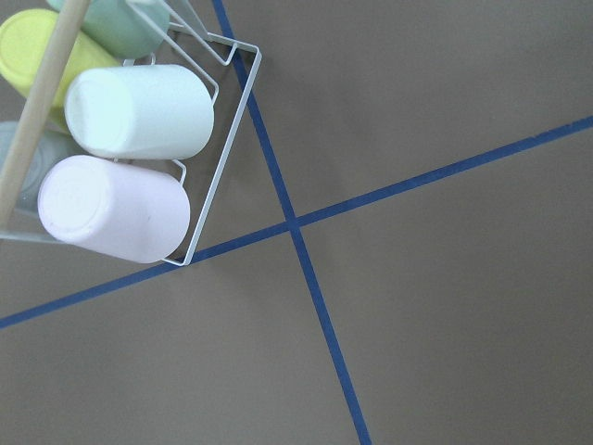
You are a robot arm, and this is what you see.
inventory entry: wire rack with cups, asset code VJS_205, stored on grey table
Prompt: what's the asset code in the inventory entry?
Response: the asset code is VJS_205.

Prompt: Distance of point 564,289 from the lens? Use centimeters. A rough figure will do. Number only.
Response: 38

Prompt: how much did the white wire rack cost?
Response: i can't tell the price of the rack from a photo.

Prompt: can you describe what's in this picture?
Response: a white wire rack holding several pastel-coloured cups sits at the upper left on a grey surface marked with crossing blue lines.

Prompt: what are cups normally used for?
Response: holding drinks

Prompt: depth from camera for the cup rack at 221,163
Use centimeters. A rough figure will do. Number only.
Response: 42

